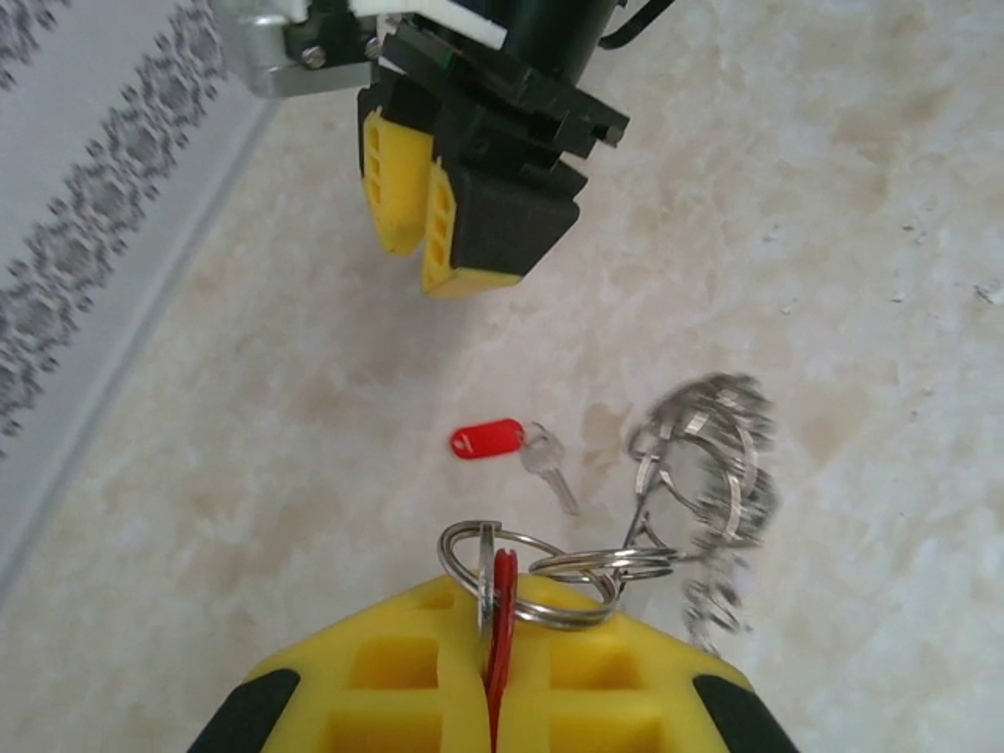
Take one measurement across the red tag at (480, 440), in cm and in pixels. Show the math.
Physical size: about 4.8 cm
Edges: (451, 447), (523, 432)
Size in the image = sqrt((523 - 451)^2 + (447 - 432)^2) = 74 px
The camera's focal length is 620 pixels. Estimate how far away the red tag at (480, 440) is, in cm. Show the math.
Depth = focal length * physical size / size in the image = 620 * 4.8 / 74 = 40.2 cm
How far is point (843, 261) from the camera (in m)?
0.35
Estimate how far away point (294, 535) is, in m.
0.42
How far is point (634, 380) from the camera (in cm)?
37.2
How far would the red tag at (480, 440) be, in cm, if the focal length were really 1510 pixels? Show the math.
Depth = focal length * physical size / size in the image = 1510 * 4.8 / 74 = 97.9 cm
